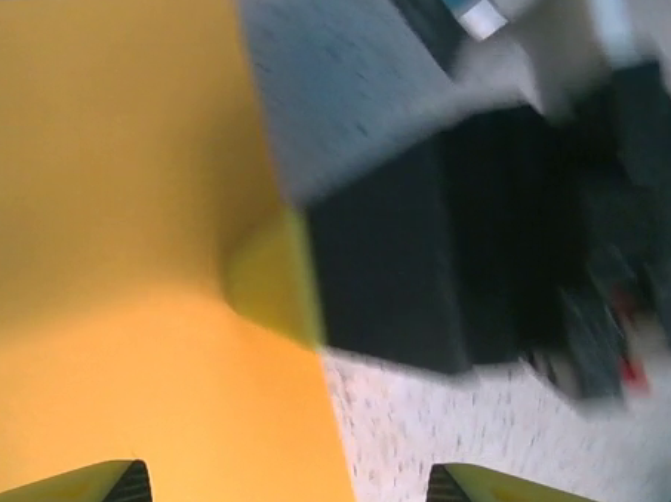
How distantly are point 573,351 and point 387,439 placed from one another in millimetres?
135

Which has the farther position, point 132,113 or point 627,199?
point 132,113

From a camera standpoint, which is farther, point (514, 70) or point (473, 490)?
point (514, 70)

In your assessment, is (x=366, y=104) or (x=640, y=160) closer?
(x=640, y=160)

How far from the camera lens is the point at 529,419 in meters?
0.299

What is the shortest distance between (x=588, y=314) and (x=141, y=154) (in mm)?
119

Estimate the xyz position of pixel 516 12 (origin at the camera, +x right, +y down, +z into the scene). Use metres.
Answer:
(0.043, -0.057, 0.145)

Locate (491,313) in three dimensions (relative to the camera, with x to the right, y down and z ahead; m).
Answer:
(0.035, 0.014, 0.136)

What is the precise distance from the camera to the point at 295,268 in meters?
0.138

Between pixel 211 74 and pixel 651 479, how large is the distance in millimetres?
372

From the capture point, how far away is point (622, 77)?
0.366 ft

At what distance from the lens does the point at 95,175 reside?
0.153m

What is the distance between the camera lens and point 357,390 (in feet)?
0.745

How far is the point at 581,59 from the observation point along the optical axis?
5.44 inches

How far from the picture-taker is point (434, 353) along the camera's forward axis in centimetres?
13.1

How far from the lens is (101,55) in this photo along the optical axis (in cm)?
15.6

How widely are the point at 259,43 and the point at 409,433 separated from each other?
16.6 centimetres

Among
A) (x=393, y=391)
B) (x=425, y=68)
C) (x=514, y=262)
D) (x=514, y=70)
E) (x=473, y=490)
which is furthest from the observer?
(x=514, y=70)

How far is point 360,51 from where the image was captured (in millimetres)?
242

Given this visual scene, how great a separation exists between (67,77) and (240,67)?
5.2 cm

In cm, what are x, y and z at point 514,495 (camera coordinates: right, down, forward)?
(2.3, 3.2, 7.7)

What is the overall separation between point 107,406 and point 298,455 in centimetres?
6.0

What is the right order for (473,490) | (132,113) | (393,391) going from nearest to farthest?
(473,490) → (132,113) → (393,391)
